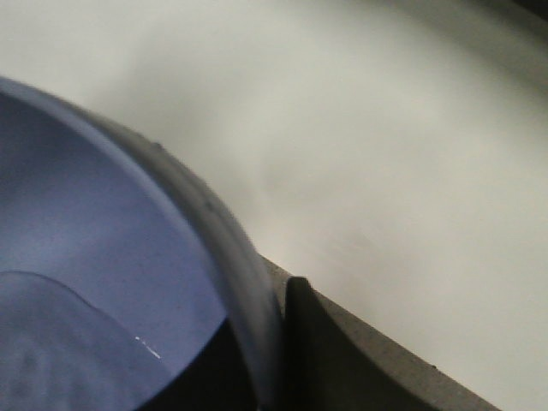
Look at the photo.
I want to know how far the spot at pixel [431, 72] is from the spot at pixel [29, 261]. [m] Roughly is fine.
About 0.22 m
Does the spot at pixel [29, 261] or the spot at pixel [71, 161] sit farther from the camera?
The spot at pixel [29, 261]
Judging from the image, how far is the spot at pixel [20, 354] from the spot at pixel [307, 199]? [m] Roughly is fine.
About 0.24 m
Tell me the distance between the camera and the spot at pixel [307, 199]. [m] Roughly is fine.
About 0.35 m
